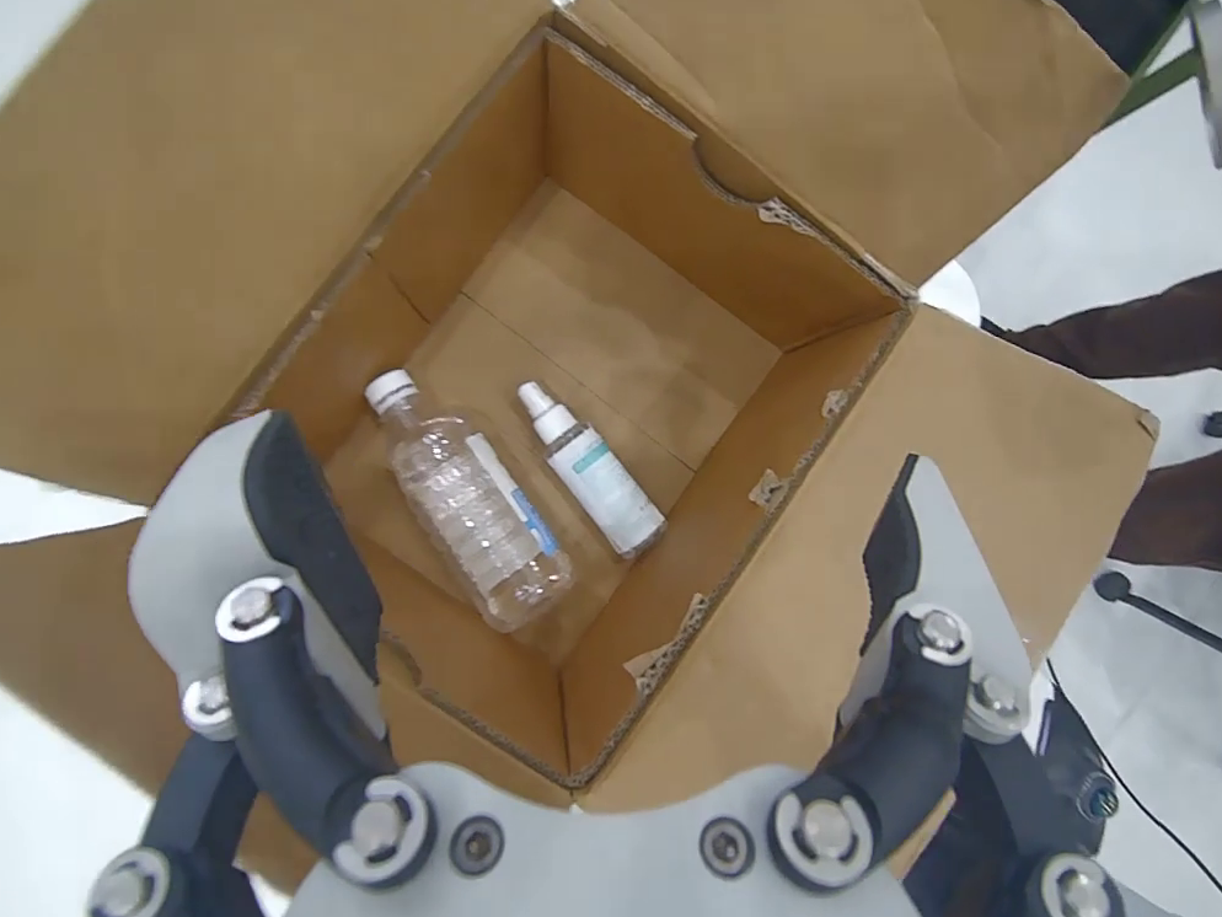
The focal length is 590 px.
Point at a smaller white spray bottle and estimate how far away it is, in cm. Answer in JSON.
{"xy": [593, 482], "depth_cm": 39.9}
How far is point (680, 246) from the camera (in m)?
0.413
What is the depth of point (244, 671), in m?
0.073
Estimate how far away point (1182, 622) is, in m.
1.044
